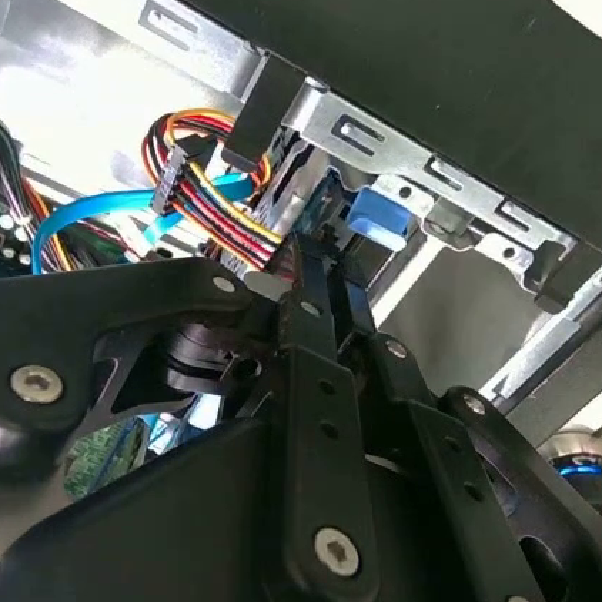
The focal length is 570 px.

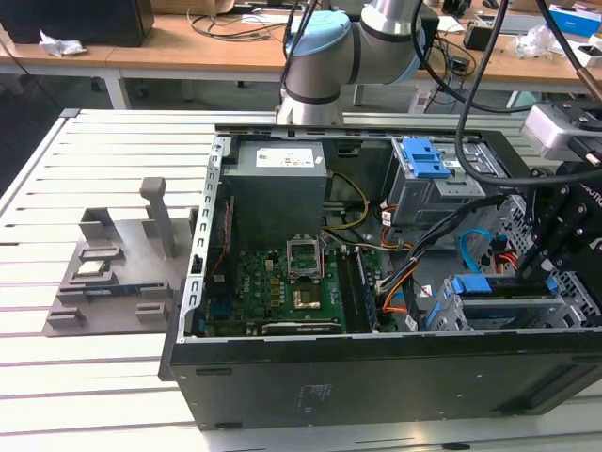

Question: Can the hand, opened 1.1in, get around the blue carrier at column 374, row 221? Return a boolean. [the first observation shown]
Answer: true

